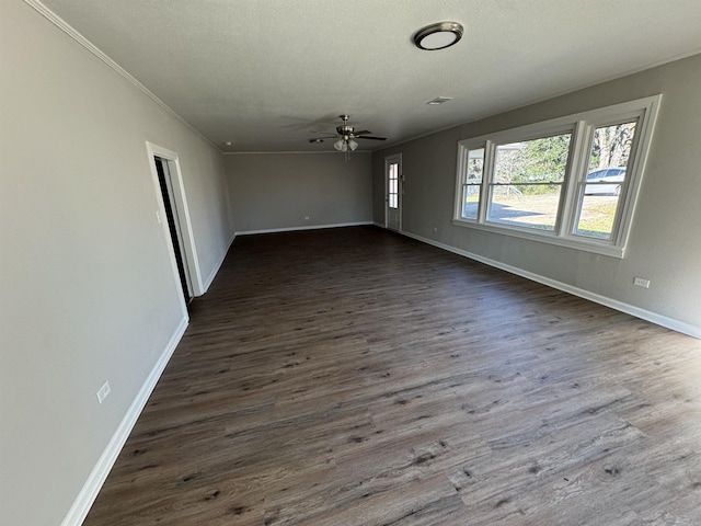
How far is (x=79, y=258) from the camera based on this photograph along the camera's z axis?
161 cm

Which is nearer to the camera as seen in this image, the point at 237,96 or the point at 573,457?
the point at 573,457

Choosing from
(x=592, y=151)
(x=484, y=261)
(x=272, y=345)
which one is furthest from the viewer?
(x=484, y=261)

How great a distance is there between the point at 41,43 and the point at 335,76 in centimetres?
196

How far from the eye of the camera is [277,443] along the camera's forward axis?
1787 mm

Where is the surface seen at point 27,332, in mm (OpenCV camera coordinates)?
(-1336, 288, 1226)

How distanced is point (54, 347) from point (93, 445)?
1.99ft

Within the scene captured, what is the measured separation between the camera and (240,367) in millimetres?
2521

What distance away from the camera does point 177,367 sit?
2.55 metres

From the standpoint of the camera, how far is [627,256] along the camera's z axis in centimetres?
316

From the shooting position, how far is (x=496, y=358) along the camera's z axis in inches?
98.6

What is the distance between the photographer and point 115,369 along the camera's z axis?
1.84 metres

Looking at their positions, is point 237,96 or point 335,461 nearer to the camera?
point 335,461

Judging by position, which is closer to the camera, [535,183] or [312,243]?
[535,183]

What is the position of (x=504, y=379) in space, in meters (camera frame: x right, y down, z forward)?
(1.17, 0.89, 2.25)

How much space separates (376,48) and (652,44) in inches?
85.8

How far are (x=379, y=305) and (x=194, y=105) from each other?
319 cm

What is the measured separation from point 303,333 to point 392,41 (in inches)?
102

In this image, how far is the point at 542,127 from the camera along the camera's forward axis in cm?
383

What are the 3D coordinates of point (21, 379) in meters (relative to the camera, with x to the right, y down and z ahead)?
(-1.31, 0.46, 1.17)

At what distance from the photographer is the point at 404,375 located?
7.72ft

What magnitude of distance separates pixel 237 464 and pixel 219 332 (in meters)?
1.69

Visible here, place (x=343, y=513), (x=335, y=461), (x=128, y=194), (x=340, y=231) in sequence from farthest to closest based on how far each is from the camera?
1. (x=340, y=231)
2. (x=128, y=194)
3. (x=335, y=461)
4. (x=343, y=513)
